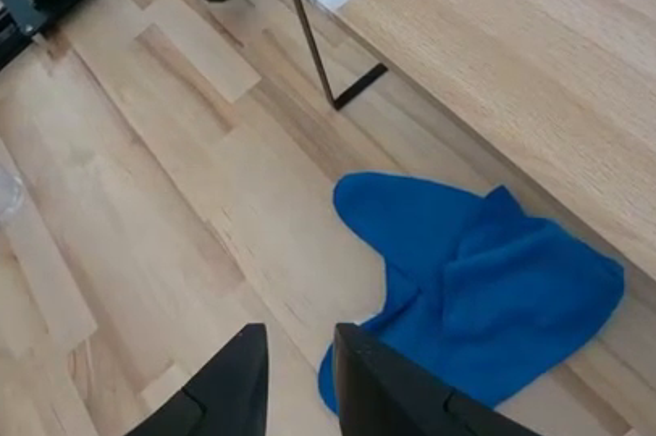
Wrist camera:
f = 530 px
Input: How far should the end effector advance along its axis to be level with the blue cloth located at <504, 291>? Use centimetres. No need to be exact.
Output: 23
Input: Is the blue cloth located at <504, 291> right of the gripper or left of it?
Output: right
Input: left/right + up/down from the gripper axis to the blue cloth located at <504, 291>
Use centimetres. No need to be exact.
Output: right: 16 / down: 9
